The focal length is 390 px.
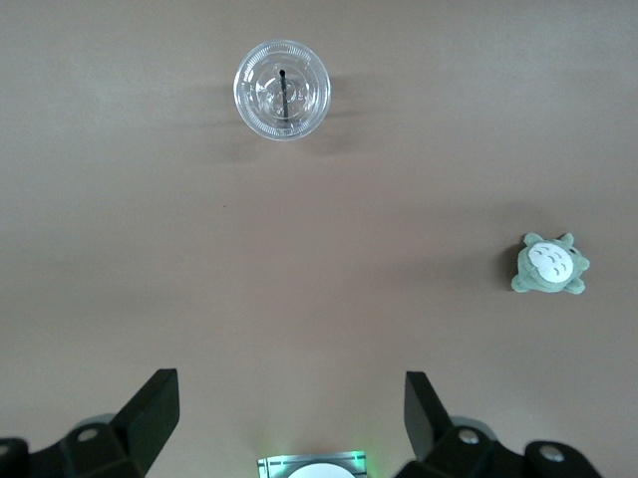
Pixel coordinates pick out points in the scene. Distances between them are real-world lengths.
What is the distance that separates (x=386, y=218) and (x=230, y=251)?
0.241m

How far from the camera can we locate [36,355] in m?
0.622

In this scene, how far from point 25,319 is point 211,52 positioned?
50.3 cm

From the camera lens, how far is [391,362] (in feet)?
2.138

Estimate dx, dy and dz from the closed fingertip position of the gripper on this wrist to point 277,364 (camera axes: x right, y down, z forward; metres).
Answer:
(-0.063, 0.148, 0.480)

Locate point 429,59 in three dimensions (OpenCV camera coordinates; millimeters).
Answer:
(147, -248, 524)

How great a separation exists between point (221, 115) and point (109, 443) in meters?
0.493

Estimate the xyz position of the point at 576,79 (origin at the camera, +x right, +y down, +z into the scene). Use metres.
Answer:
(0.359, -0.227, 0.537)

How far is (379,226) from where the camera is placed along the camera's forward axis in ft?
1.920

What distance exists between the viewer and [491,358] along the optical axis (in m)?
0.656

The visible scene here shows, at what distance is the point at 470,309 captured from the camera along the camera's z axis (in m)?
0.629

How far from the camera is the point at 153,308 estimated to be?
60.7cm

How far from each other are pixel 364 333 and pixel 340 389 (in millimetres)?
115

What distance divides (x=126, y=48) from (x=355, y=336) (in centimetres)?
53.4

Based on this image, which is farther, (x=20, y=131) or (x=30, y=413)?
(x=30, y=413)

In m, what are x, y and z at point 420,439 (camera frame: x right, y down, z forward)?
(0.032, 0.065, 0.125)

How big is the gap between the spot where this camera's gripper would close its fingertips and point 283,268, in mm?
437

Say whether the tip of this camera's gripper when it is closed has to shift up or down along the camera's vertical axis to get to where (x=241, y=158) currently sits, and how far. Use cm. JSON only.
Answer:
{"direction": "up", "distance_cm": 17.7}

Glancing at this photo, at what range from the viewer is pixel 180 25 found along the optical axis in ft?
1.644

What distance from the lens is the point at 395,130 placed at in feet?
1.798

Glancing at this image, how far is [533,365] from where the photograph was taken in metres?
0.663

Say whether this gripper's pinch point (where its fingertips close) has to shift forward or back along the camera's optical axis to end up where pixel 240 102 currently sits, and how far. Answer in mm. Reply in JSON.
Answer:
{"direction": "forward", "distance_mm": 228}

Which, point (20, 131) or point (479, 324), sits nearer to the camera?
point (20, 131)

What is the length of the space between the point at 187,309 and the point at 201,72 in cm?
35.3

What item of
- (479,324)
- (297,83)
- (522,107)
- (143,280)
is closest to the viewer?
(297,83)

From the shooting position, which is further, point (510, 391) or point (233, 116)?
point (510, 391)

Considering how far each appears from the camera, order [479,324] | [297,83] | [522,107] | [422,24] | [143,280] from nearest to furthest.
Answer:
[297,83], [422,24], [522,107], [143,280], [479,324]
